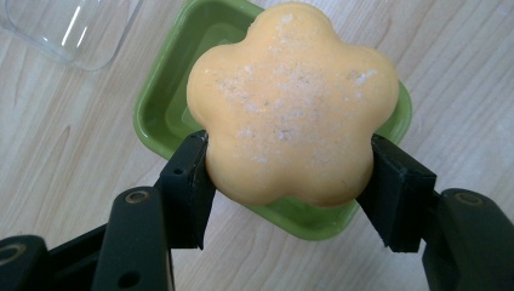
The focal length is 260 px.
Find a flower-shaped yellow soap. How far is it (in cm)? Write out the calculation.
Pixel: (293, 91)
Opposite edges: (190, 73), (370, 138)
Apparent span = sqrt((370 - 190)^2 + (138 - 73)^2) = 191 px
Physical span: about 5.6 cm
Distance = focal length * physical span / apparent span = 260 * 5.6 / 191 = 7.6 cm
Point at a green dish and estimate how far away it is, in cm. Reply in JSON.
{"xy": [212, 21], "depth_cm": 13.2}
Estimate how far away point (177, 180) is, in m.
0.070
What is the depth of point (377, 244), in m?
0.161
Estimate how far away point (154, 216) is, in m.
0.061
